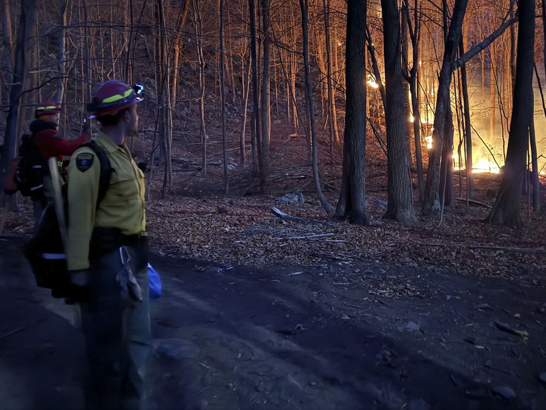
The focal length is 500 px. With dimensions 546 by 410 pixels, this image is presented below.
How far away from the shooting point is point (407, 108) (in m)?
16.7

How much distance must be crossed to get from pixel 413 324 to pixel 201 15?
16.0 meters

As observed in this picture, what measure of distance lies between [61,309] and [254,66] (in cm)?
1168

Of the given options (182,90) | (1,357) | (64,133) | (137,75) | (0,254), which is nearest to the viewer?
(1,357)

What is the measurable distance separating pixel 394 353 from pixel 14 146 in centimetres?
974

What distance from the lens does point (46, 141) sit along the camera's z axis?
221 inches

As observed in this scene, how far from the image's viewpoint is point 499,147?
37.0m

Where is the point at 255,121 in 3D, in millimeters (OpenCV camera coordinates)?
(-604, -2913, 17368)

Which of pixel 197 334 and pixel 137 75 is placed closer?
pixel 197 334

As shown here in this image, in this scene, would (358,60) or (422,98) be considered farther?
(422,98)

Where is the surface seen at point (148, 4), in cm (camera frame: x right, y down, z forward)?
(-601, -964, 2402)

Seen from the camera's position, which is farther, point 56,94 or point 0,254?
point 56,94

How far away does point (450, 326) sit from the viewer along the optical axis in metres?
5.14

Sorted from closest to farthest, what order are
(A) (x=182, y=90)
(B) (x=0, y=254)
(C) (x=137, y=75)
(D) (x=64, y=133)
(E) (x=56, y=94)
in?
(B) (x=0, y=254), (E) (x=56, y=94), (D) (x=64, y=133), (C) (x=137, y=75), (A) (x=182, y=90)

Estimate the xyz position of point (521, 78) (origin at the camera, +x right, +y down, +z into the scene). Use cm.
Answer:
(600, -306, 1193)

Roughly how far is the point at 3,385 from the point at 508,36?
2904 centimetres

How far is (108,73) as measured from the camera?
62.1 feet

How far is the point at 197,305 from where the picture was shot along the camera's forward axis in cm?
573

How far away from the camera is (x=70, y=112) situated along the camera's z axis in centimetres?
2516

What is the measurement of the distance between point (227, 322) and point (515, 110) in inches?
397

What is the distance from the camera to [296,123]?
91.6 feet

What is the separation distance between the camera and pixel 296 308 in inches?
222

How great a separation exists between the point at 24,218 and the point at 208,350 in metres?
7.70
